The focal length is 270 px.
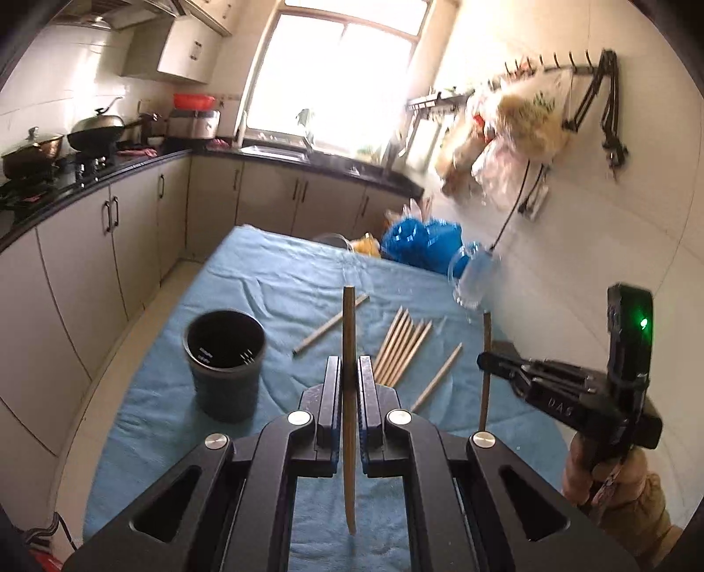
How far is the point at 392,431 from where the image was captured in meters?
0.074

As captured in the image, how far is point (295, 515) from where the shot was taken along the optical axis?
0.188 metres

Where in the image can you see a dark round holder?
(225, 363)

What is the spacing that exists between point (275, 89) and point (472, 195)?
5.446ft

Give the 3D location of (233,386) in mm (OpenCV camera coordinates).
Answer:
(-102, 81, 215)

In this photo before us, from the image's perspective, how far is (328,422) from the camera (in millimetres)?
78

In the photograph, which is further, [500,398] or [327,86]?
[327,86]

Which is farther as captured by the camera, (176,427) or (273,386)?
(273,386)

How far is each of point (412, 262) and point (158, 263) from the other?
1315 mm

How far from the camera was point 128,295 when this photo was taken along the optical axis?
0.955 m

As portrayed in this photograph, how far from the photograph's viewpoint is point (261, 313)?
1.348ft

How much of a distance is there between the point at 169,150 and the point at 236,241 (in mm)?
1073

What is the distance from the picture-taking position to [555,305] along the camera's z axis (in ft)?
1.811

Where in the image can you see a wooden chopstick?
[349,326]

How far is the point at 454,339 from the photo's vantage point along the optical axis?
1.694ft

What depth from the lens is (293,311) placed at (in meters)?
0.440

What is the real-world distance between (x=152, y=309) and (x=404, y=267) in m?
1.284

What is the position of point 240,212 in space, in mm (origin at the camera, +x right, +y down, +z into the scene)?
(-655, -493, 1490)

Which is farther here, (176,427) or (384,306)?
(384,306)
